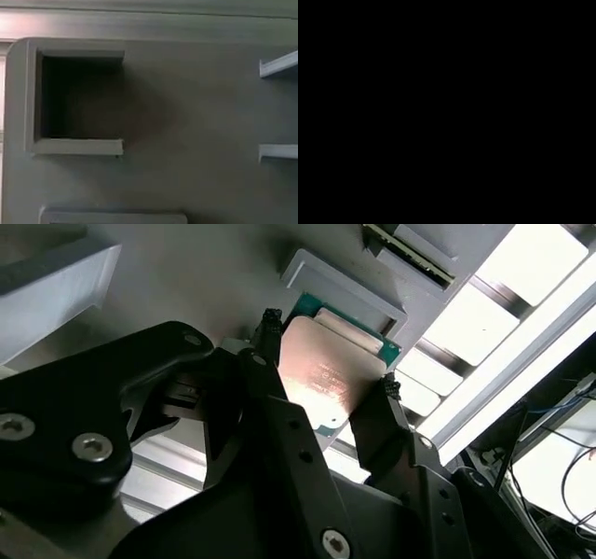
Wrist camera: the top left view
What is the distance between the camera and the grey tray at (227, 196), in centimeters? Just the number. 19.7
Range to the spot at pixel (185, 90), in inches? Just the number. 7.8
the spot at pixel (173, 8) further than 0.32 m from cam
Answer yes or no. no
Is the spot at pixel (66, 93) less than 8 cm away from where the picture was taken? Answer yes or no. no
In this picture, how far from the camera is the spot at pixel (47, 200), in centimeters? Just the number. 18.6
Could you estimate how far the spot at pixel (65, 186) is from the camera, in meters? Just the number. 0.188
